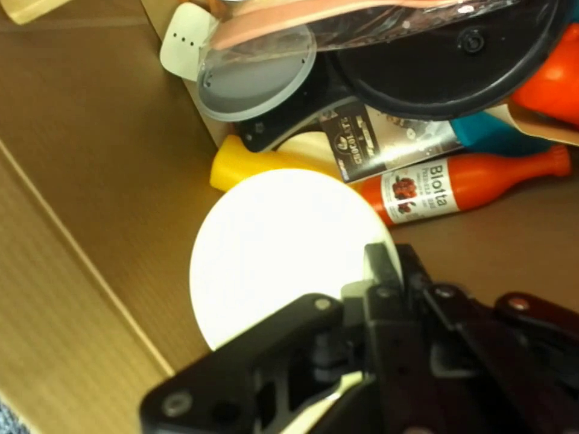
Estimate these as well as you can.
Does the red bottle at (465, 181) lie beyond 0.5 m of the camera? no
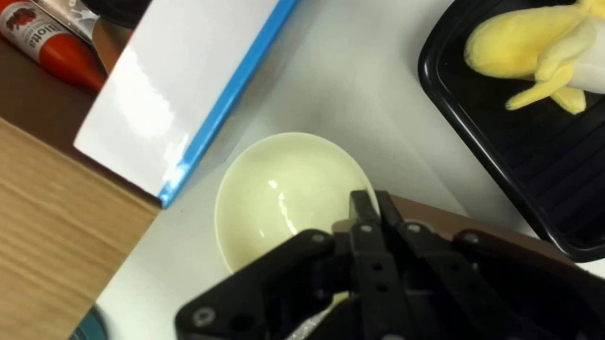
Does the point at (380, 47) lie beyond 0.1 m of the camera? yes
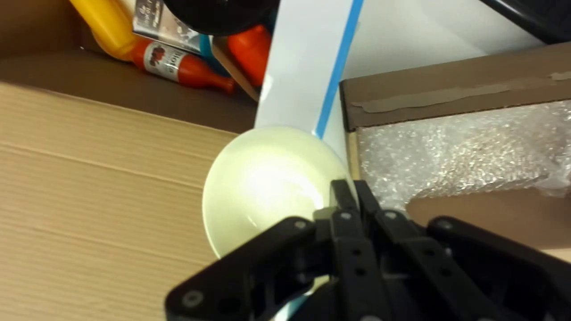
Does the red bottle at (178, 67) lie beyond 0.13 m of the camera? yes
